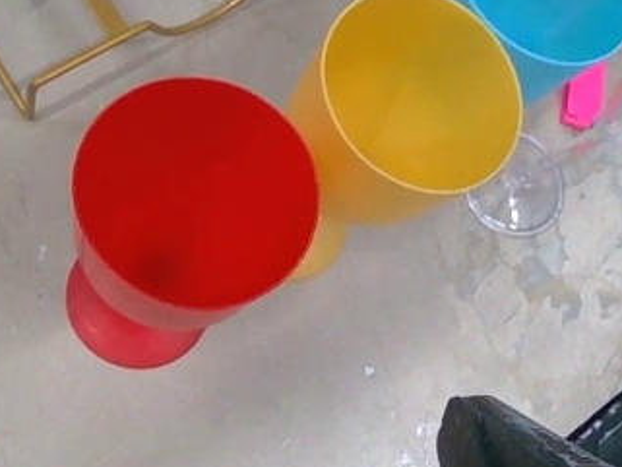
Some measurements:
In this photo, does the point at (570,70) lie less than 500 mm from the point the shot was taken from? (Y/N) Y
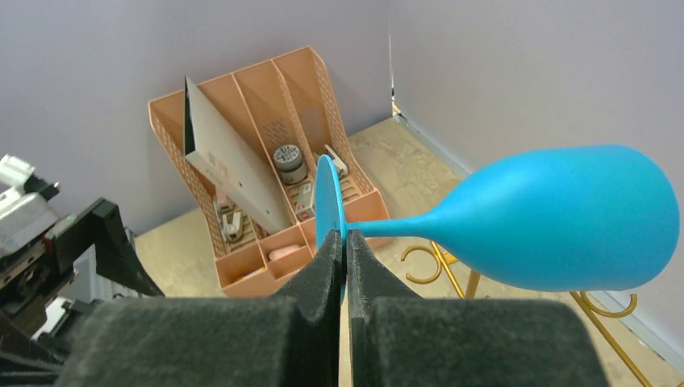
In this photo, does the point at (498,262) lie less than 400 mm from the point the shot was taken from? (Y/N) Y
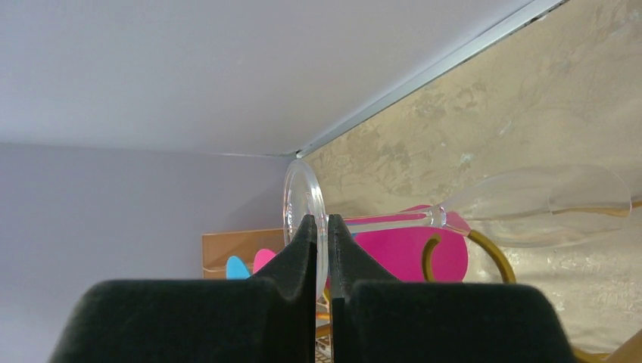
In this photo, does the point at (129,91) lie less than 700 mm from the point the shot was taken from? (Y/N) Y
